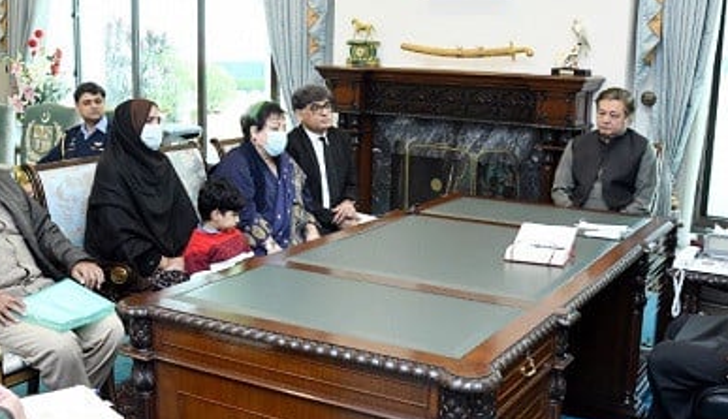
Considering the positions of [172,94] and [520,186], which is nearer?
[520,186]

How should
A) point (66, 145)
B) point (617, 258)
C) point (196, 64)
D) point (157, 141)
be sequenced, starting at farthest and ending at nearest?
point (196, 64)
point (66, 145)
point (157, 141)
point (617, 258)

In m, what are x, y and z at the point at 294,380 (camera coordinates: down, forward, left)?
(0.39, 2.21, 0.16)

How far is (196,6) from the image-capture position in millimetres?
7285

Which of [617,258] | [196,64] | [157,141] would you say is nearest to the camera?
[617,258]

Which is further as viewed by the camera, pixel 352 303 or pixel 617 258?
pixel 617 258

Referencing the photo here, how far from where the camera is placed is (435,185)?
229 inches

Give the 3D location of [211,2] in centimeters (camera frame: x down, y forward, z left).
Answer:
(-151, 720, 112)

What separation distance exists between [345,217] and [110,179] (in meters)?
1.11

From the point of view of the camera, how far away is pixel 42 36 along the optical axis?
7423mm

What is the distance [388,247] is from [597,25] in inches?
107

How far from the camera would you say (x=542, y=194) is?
5.45 metres

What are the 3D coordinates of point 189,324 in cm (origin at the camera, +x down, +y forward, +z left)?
(28, 233, 42)

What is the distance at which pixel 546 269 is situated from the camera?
2.89 m

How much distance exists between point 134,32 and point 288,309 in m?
5.74

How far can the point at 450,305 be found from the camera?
2.46m

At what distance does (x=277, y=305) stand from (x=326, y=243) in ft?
2.43

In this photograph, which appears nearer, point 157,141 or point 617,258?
point 617,258

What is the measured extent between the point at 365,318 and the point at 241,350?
306 mm

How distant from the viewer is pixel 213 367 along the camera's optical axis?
91.9 inches

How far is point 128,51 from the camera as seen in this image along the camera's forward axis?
7.73 meters

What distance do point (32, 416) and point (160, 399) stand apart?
42cm

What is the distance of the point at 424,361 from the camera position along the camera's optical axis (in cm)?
203
